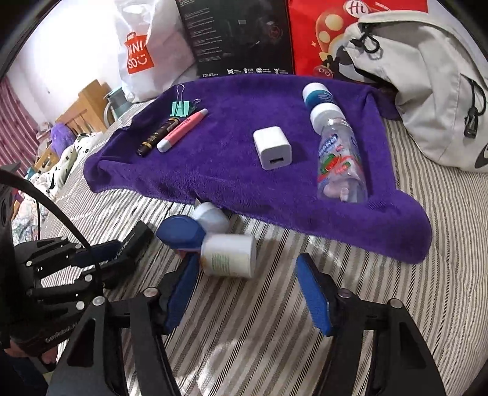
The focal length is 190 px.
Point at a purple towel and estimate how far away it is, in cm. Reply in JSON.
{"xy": [214, 164], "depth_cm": 18.3}
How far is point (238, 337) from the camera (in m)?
0.102
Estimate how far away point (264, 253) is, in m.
0.131
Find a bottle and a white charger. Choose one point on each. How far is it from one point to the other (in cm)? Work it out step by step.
Bottle: at (341, 175), depth ≈ 11.0 cm
White charger: at (273, 149), depth ≈ 14.7 cm
Gap in the image plane ≈ 4.8 cm
Depth gap = 14.7 - 11.0 = 3.7 cm
Distance = √(gap in the image plane² + depth gap²) = √(4.8² + 3.7²) = 6.1 cm
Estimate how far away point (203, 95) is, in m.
0.270
